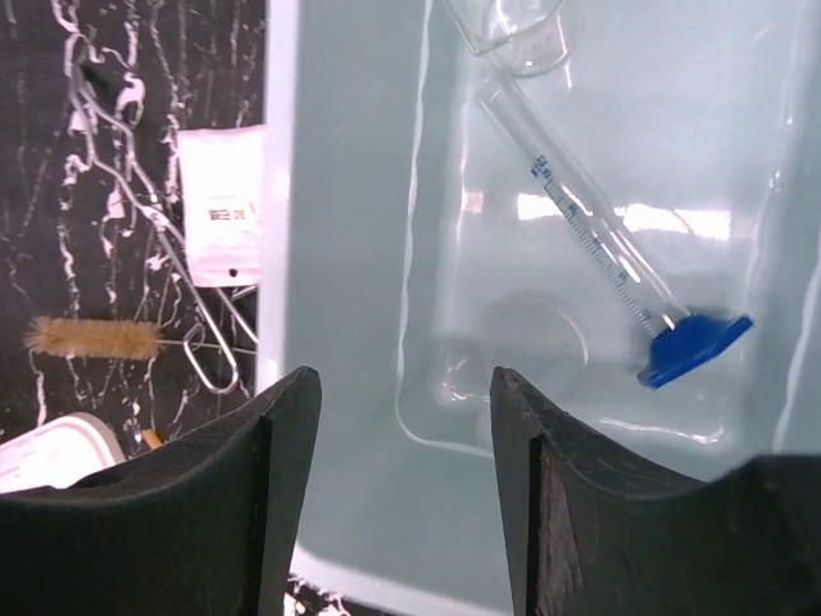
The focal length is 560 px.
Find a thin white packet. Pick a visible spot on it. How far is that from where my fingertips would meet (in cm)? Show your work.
Where the fingertips would meet: at (401, 379), depth ≈ 14.9 cm
Thin white packet: at (220, 154), depth ≈ 34.0 cm
Ahead = object depth - fingertip depth = 34.0 - 14.9 = 19.1 cm
Right of the fingertips ≈ -12.2 cm
Down from the fingertips ≈ -11.5 cm
Distance = √(ahead² + right² + down²) = √(19.1² + (-12.2)² + (-11.5)²) = 25.4 cm
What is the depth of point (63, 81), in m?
0.372
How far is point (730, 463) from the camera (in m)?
0.284
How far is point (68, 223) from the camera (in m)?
0.391
